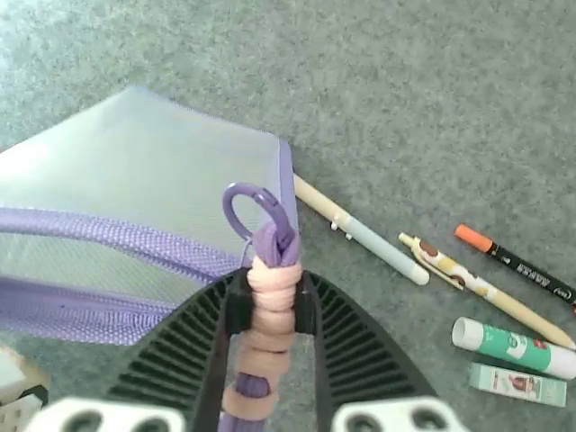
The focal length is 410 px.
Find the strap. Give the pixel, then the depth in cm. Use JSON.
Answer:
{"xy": [270, 265], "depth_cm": 12.9}

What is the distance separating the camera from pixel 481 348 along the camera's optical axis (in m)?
0.278

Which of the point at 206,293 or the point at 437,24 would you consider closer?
the point at 206,293

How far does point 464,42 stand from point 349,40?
0.093m

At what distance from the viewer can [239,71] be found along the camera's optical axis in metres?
0.327

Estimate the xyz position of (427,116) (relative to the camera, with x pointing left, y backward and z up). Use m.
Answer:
(-0.113, -0.320, 0.074)

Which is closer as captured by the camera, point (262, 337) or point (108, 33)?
point (262, 337)

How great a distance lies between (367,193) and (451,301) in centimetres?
9.7

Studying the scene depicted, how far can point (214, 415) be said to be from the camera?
9.0 centimetres

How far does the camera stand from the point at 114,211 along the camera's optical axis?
29.0 cm

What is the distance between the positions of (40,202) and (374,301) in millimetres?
250

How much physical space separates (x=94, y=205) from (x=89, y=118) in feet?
0.241

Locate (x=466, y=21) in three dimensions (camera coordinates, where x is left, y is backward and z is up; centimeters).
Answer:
(-14.9, -33.4, 15.5)

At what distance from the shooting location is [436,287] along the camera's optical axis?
29.7 cm

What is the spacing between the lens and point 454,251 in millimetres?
301

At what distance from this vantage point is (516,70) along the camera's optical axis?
32.6 centimetres

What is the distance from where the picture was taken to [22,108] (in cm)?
32.2
